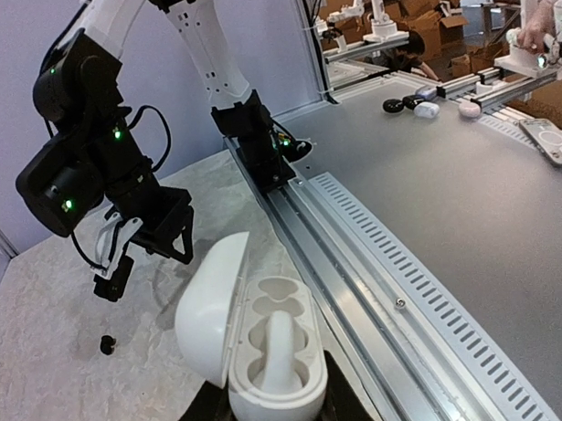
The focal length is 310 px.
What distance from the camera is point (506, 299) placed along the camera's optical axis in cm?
26.0

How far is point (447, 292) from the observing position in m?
0.29

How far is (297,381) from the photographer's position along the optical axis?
0.220ft

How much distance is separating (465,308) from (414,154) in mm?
301

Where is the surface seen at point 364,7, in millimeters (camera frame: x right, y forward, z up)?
(351, 1075, 841)

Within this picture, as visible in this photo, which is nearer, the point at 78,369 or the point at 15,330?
the point at 78,369

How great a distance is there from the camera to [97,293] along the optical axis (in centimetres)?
28.4

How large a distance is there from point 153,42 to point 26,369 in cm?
69.7

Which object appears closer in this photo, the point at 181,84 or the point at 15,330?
the point at 15,330

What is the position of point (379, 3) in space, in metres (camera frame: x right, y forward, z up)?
(0.415, 1.051, 0.858)

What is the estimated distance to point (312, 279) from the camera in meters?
0.36

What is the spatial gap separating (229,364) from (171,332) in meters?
0.33

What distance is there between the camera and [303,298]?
0.305 feet

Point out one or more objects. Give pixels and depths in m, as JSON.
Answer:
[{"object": "open case", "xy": [259, 356], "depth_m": 0.073}]

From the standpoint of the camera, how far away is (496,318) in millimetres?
249

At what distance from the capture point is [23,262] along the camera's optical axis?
0.60 meters

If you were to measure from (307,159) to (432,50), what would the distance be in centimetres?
380.5

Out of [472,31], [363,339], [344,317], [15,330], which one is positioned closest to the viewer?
[363,339]
